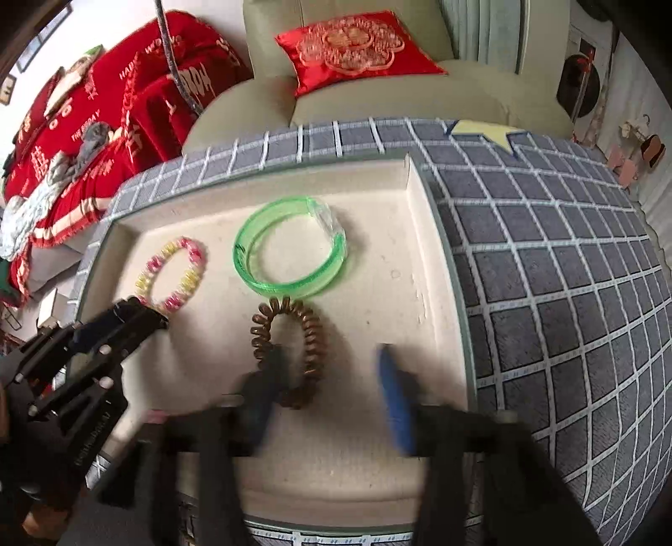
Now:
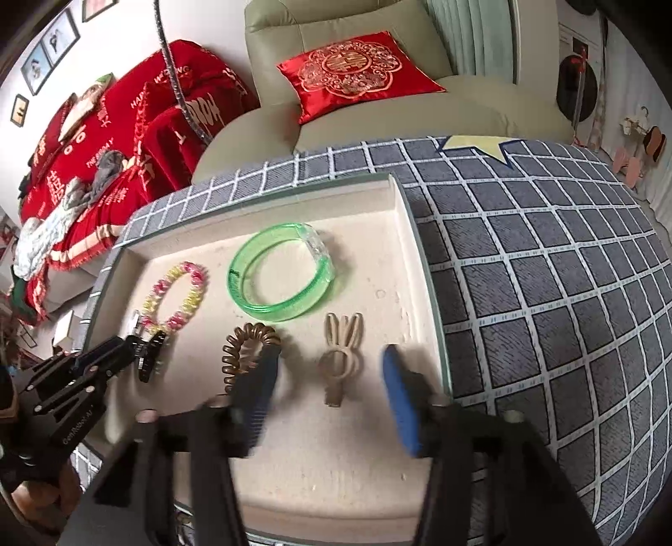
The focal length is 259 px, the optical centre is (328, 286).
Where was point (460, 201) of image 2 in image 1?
[470, 187]
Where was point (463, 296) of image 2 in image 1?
[475, 281]
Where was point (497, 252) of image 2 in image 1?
[505, 240]
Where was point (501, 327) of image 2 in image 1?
[509, 314]
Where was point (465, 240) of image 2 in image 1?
[475, 226]
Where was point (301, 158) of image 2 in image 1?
[305, 130]
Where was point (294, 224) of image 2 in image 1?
[304, 198]
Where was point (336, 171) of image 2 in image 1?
[343, 146]
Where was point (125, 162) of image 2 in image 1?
[111, 133]
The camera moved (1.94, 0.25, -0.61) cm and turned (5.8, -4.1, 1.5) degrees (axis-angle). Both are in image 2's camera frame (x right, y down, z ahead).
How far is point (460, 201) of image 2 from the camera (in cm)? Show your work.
In image 1: (470, 187)
Lens distortion: too large to triangulate
Depth: about 18.4 cm
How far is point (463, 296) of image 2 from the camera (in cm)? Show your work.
In image 1: (475, 281)
Lens distortion: too large to triangulate
Depth: about 14.3 cm
